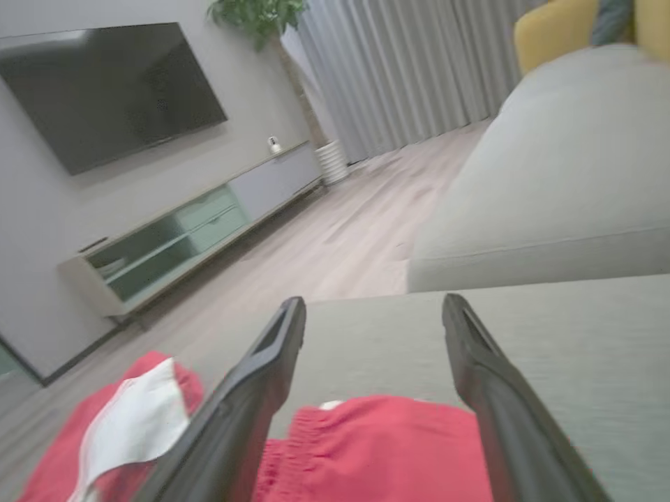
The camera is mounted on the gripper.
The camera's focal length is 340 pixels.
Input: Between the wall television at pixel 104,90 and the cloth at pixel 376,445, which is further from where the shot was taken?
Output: the wall television
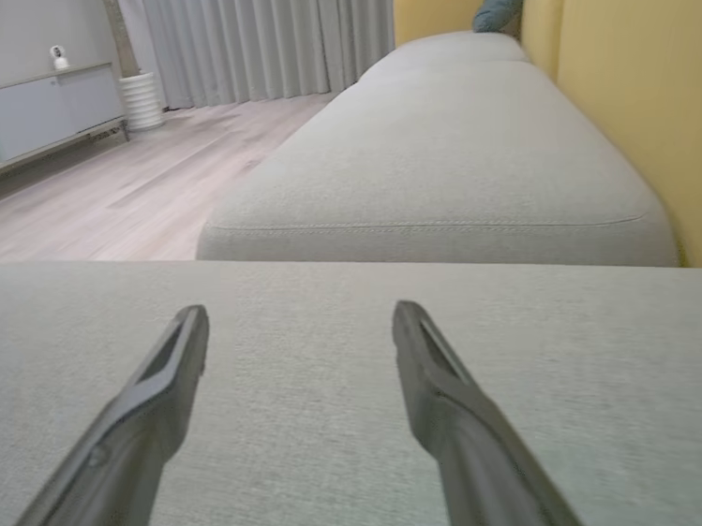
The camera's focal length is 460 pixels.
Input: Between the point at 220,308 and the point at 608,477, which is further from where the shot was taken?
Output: the point at 220,308
